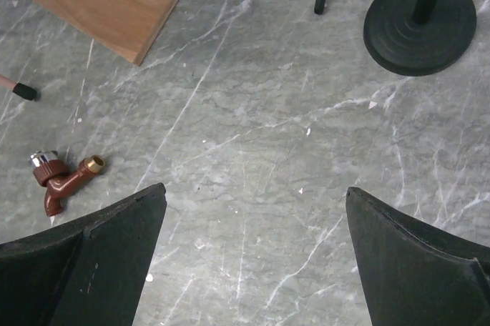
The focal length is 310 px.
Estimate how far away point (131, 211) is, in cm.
11.1
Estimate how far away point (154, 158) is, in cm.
40.2
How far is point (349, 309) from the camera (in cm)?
31.9
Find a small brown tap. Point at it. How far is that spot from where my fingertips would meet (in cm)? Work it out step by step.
Where the fingertips would meet: pixel (253, 192), depth ≈ 14.9 cm
Small brown tap: pixel (63, 183), depth ≈ 40.7 cm
Forward = object depth - fingertip depth = 40.7 - 14.9 = 25.8 cm
Right of the fingertips ≈ -26.3 cm
Down from the fingertips ≈ 2.2 cm
Straight-line distance = √(forward² + right² + down²) = √(25.8² + (-26.3)² + 2.2²) = 36.9 cm
